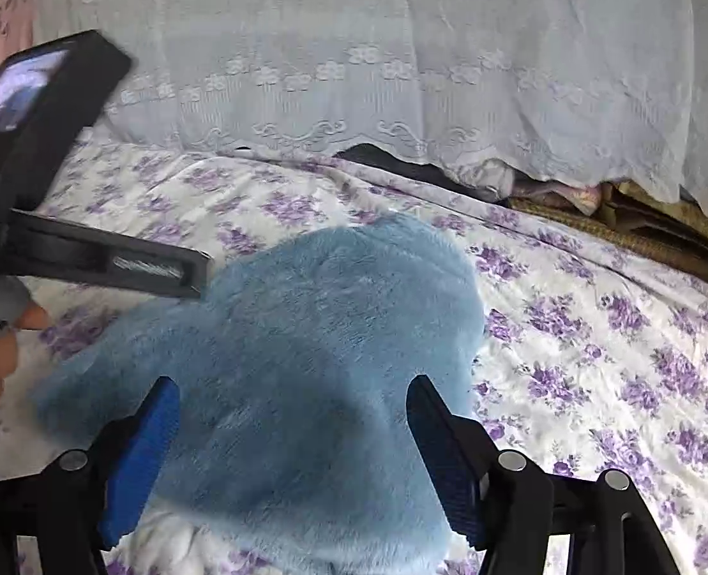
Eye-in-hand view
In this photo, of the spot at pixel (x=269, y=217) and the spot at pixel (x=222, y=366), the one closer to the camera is the spot at pixel (x=222, y=366).
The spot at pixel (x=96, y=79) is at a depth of 11.2 cm.
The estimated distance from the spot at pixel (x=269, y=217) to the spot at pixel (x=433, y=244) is 22.4 cm.
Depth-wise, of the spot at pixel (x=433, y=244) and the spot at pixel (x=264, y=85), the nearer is the spot at pixel (x=433, y=244).
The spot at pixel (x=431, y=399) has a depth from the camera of 10.7 cm.
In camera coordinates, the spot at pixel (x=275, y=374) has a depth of 16.9 cm.
